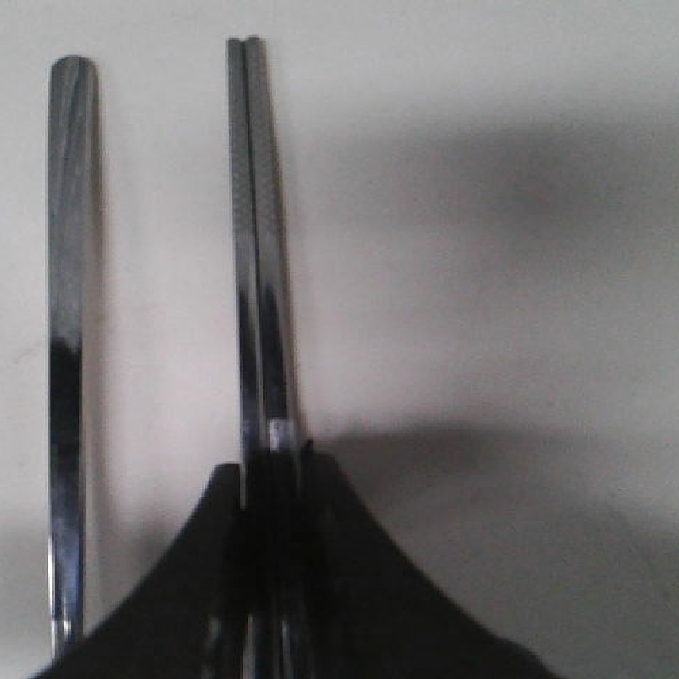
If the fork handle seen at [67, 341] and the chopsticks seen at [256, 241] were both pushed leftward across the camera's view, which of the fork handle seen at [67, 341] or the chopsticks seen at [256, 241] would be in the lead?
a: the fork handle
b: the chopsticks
a
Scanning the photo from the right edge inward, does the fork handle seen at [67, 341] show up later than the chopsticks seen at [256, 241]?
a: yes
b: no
a
